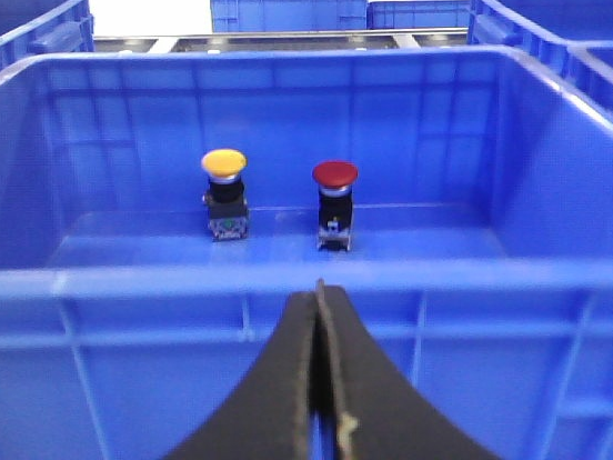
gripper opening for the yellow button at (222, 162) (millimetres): 37
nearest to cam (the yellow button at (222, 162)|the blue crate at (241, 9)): yellow button
